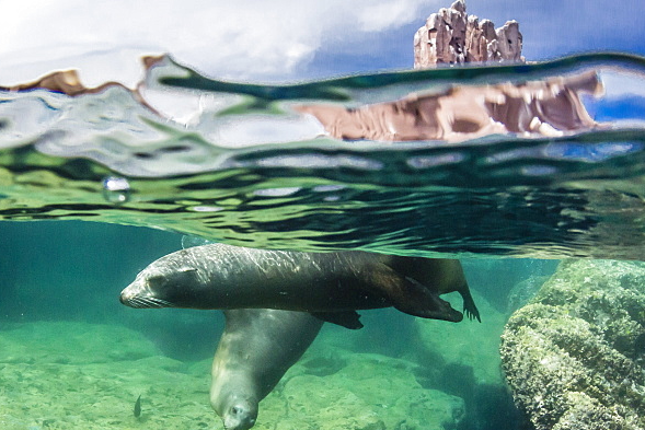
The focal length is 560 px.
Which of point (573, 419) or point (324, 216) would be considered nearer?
point (324, 216)

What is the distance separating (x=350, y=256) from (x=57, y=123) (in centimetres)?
265

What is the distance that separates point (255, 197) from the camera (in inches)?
225

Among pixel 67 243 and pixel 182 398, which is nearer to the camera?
pixel 182 398

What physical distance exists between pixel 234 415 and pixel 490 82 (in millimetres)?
4540

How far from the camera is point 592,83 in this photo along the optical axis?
169 inches

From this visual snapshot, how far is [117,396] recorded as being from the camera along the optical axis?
11.5 m

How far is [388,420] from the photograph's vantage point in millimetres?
11234

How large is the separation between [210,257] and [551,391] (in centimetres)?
633

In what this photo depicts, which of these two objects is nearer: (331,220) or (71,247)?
(331,220)

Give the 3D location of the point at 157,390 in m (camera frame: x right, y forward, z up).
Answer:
(-3.86, 12.39, -4.09)

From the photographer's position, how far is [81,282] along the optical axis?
1117 inches

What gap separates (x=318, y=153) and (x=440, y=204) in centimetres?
198

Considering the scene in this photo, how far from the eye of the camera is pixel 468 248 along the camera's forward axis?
359 inches

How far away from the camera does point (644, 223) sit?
299 inches

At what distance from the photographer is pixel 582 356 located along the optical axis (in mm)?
9573

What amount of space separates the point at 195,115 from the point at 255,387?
3.98 m

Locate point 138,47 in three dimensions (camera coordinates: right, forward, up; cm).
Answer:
(-124, 363, 113)

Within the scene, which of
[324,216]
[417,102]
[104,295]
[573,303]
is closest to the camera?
[417,102]

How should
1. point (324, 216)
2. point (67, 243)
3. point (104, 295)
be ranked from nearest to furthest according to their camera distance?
point (324, 216)
point (104, 295)
point (67, 243)

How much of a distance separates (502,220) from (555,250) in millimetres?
3160

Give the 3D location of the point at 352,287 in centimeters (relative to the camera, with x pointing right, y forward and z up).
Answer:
(22, 468, -60)

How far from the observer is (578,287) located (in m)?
11.6
